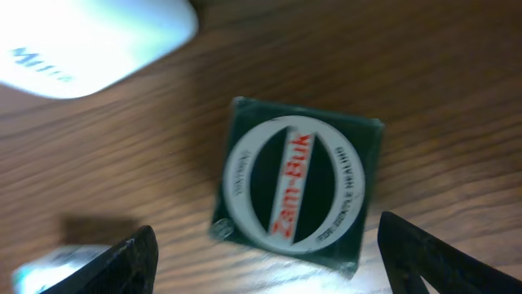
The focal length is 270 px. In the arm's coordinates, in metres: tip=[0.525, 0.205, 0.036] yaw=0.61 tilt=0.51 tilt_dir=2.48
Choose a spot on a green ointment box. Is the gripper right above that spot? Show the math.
Green ointment box: at (294, 194)
Going straight down, the gripper lands at: (263, 234)
Gap right in the image ≈ 0.013 m
Gap up in the image ≈ 0.017 m
Image right, in the arm's axes = (cos(yaw), sin(yaw)) = (cos(0.61), sin(0.61)) = (0.820, 0.573)
Image up, in the arm's axes = (-sin(yaw), cos(yaw)) = (-0.573, 0.820)
Move = gap right * image right + gap up * image up = 0.013 * (0.820, 0.573) + 0.017 * (-0.573, 0.820) = (0.001, 0.021) m
Target = tip + move = (0.525, 0.205) + (0.001, 0.021) = (0.526, 0.226) m
Length of the move = sqrt(0.001^2 + 0.021^2) = 0.021 m
Lined up (within 0.02 m)? 0.021 >= 0.02, so no
